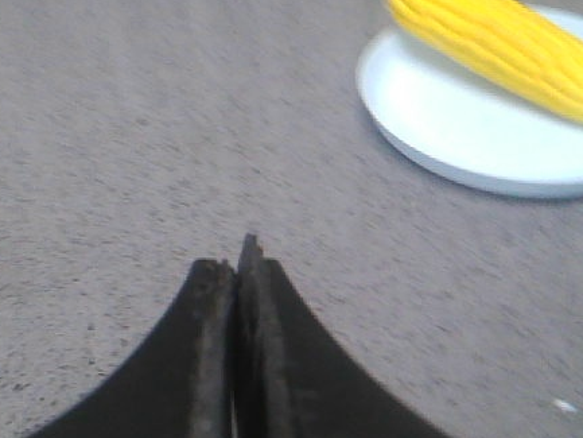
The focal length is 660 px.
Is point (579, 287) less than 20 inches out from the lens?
yes
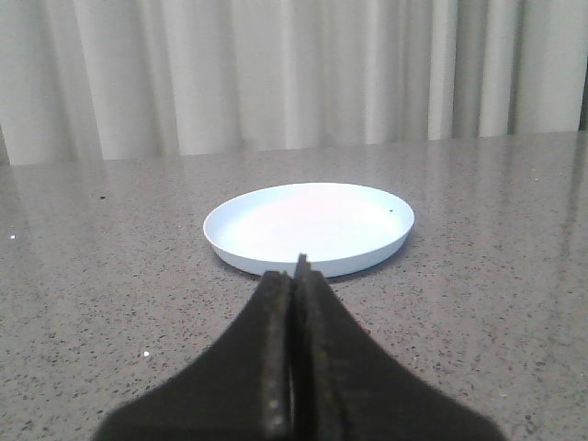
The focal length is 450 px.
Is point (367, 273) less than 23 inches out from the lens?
yes
